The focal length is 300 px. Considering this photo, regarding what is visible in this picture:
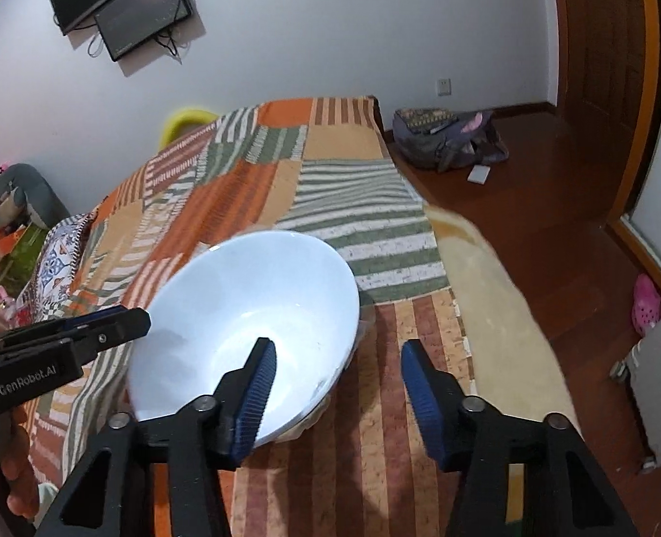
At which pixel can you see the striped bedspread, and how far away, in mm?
(353, 204), 277 mm

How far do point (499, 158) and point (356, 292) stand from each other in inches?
55.26

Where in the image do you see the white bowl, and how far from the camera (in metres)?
[267, 306], 0.210 metres

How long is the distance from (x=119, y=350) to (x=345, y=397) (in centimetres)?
22.8

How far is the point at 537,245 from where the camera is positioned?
88.7 cm

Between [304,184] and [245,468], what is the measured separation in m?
0.325

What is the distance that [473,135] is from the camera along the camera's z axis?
105.9cm

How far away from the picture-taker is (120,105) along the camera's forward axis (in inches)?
38.59

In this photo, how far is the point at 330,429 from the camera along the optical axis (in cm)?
14.2

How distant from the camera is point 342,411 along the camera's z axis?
148 millimetres

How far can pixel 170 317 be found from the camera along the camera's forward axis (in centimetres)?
18.5

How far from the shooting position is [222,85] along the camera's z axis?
1083 millimetres

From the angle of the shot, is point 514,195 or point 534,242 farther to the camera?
point 514,195

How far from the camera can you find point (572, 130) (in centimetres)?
125.3

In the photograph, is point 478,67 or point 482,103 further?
point 482,103

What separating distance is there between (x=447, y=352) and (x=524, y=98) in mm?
2020

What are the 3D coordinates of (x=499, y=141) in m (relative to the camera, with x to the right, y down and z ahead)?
(0.786, -0.600, 1.152)

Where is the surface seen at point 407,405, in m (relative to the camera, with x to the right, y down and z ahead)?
(0.040, 0.072, 0.143)

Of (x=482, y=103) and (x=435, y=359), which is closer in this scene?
(x=435, y=359)
